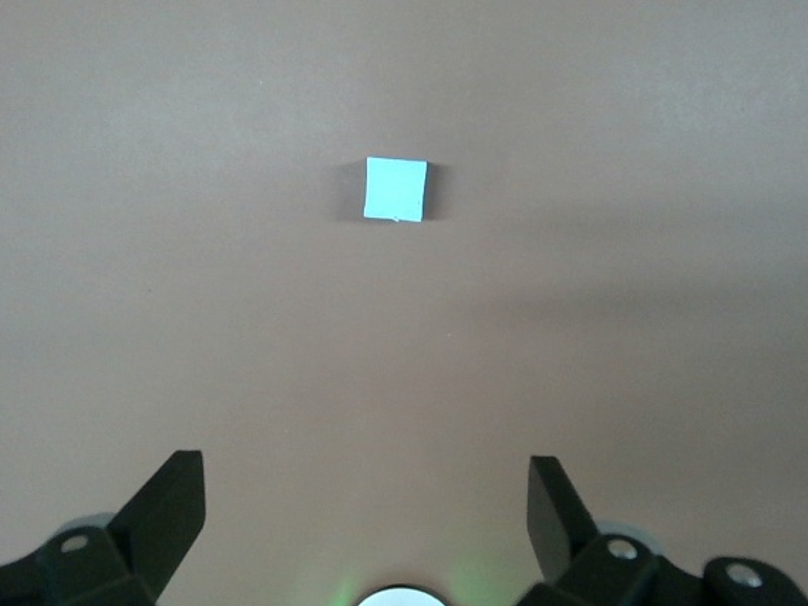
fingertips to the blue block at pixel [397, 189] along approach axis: 0.411 m.
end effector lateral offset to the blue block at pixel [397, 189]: Right by 0.006 m.
